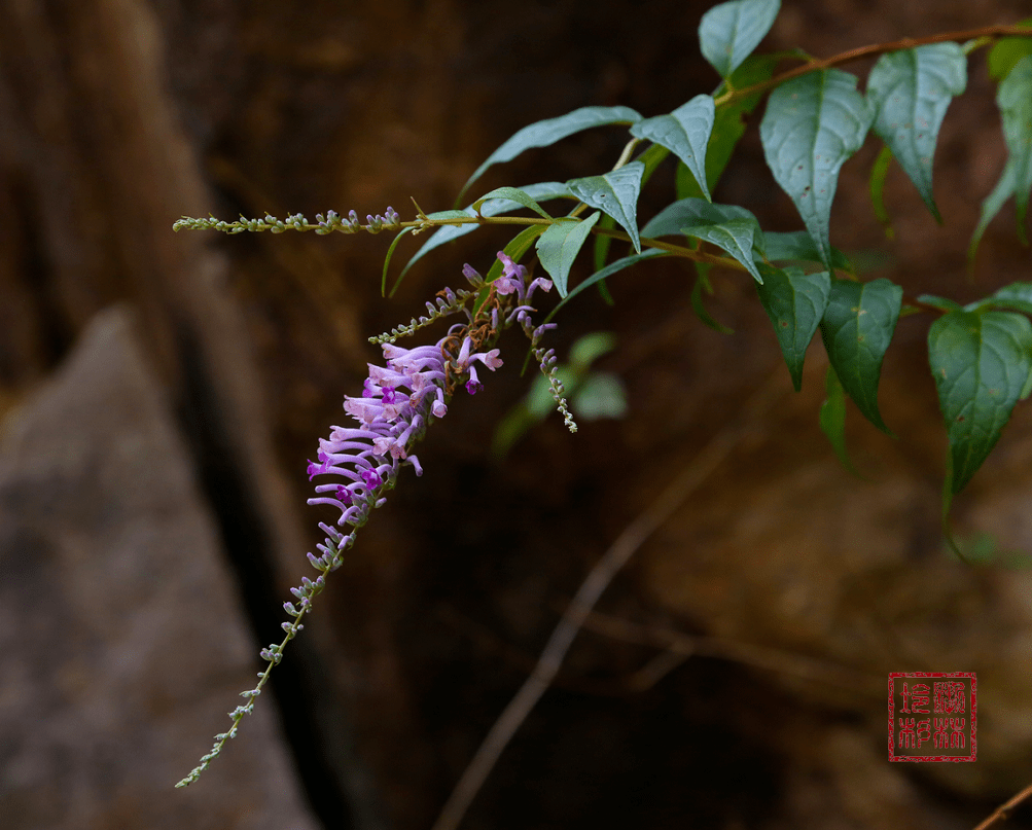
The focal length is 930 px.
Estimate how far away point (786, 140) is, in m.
0.227
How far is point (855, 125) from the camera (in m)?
0.227
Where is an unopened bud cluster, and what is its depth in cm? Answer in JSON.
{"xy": [395, 419], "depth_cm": 20.9}
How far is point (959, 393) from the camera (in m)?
0.224
